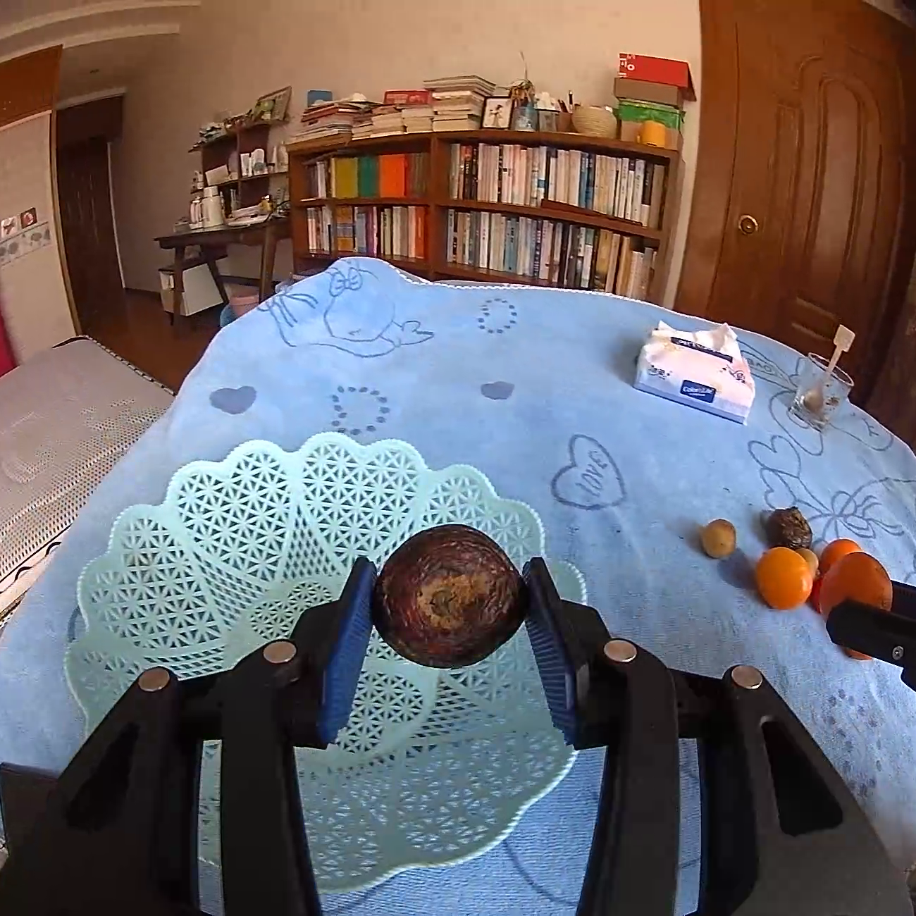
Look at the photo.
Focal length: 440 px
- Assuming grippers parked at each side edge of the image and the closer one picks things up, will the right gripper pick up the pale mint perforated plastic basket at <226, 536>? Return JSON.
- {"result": "no"}
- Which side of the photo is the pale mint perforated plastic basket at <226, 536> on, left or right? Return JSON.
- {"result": "left"}
